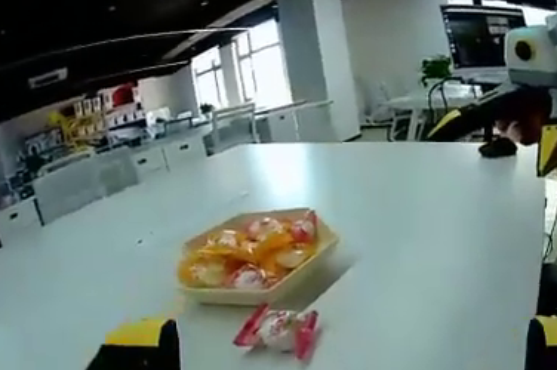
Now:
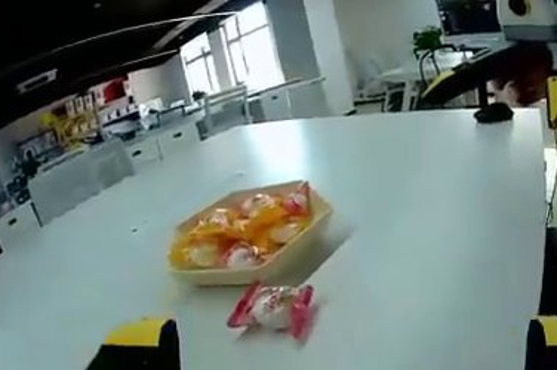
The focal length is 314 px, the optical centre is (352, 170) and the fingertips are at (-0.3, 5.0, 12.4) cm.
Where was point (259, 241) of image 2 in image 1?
[267, 265]
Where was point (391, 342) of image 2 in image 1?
[391, 367]
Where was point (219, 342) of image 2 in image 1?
[225, 357]
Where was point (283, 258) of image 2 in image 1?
[290, 283]
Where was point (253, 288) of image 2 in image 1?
[260, 310]
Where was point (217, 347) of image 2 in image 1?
[222, 361]
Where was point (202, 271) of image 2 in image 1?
[209, 290]
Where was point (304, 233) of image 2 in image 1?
[310, 260]
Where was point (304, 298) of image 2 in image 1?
[309, 323]
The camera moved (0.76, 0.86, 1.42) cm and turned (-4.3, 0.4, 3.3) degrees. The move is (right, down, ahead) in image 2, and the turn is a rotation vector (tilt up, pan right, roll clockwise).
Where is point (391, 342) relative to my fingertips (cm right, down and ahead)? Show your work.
In image 1: (391, 367)
Lens distortion: too large to triangulate
Estimated depth ~ 19.5 cm
Right of the camera ~ 2.8 cm
Down from the camera ~ 12.1 cm
Offset = (right, down, depth) - fingertips = (2.8, 12.1, 19.5) - (-0.3, 5.0, 12.4) = (3.1, 7.1, 7.1) cm
Is that point where the fingertips would close? no
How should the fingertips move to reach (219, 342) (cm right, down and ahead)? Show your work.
In image 1: (225, 357)
Lens distortion: large, but it has little effect on this depth
Without the rotation = (225, 357) rotated by (4.3, -0.4, -3.3) degrees = (238, 333)
Shift in x = 238 - 219 = 19 px
Pixels from centre = 238 - 352 = -114 px
Depth = (focal length * move right - pixels from centre * move ahead) / shift = (314 * 0.76 - (-114) * 1.42) / 19 = (238.64 - (-161.88)) / 19 = 400.52 / 19 = 21.1 cm
Right of the camera ~ -10.8 cm
Down from the camera ~ 14.0 cm
Offset = (right, down, depth) - fingertips = (-10.8, 14.0, 21.1) - (-0.3, 5.0, 12.4) = (-10.5, 9.0, 8.7) cm
Is that point where the fingertips would close? no
